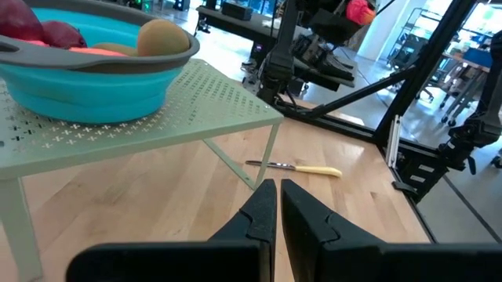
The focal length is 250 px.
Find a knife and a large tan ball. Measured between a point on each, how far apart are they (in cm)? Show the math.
Knife: at (326, 171), depth ≈ 54.7 cm
Large tan ball: at (162, 38), depth ≈ 25.0 cm
Gap in the image plane ≈ 29.7 cm
Depth gap = 54.7 − 25.0 = 29.7 cm
Distance = √(gap in the image plane² + depth gap²) = √(29.7² + 29.7²) = 42.0 cm
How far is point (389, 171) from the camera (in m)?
0.649
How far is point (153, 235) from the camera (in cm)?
32.7
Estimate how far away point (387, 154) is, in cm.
69.7
